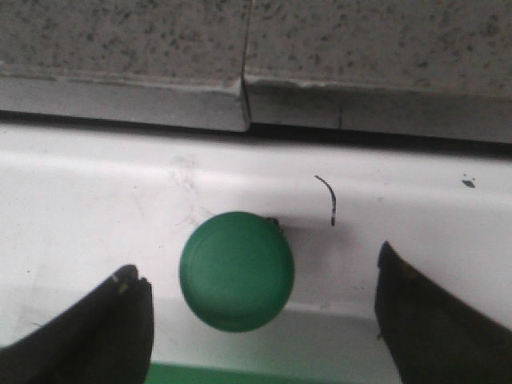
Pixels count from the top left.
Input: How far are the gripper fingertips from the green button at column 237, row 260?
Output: It's 0.7 in.
